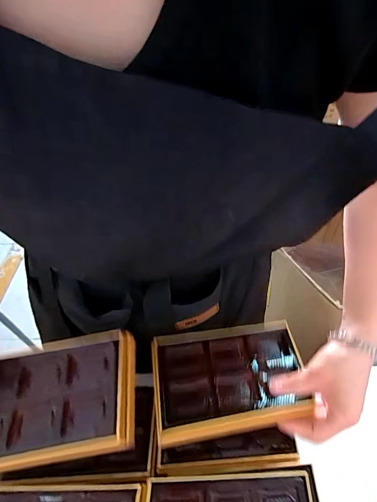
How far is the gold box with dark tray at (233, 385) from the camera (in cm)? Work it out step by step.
Endpoints: (155, 395), (301, 365)
Actual size ≈ 16.5 cm
Size in pixels = √((301 − 155)² + (395 − 365)²) = 149 px
Focal length ≈ 320 px
Distance = focal length × actual size ÷ size in pixels = 320 × 16.5 ÷ 149 = 35.4 cm
